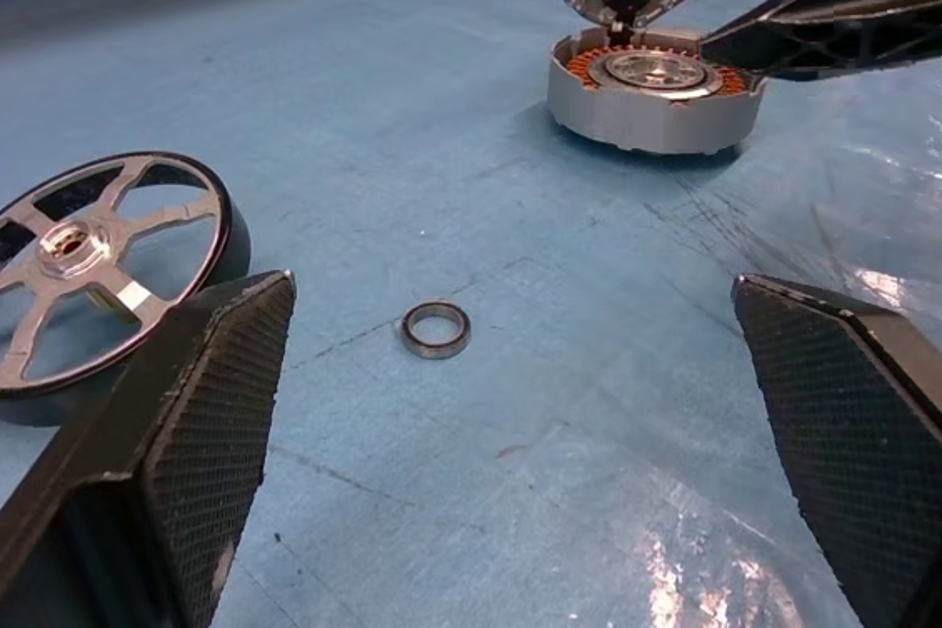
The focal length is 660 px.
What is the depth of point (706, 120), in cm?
26.4
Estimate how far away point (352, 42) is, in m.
0.397
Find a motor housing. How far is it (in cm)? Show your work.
Position in the image: (652, 97)
Edges: (550, 81), (758, 110)
Span in the image = √((758 - 550)² + (110 - 81)²) = 210 px
Actual span ≈ 8.8 cm
Distance = focal length · actual span / span in the image = 660 · 8.8 / 210 = 27.7 cm
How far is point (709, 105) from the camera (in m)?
0.260
